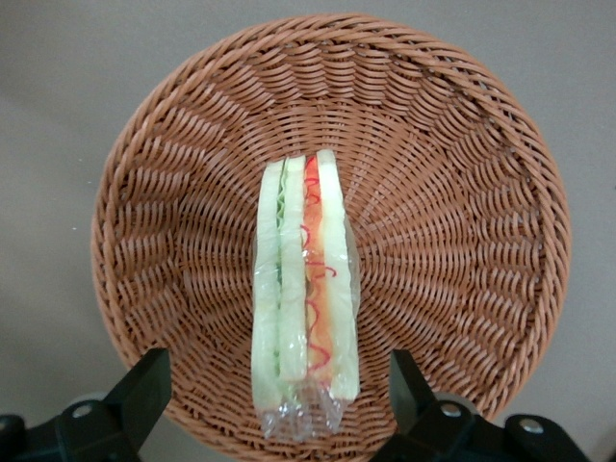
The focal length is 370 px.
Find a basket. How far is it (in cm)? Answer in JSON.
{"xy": [452, 187], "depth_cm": 26.0}
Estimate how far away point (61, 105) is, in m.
0.272
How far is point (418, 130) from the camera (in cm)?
25.3
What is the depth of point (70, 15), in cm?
26.1
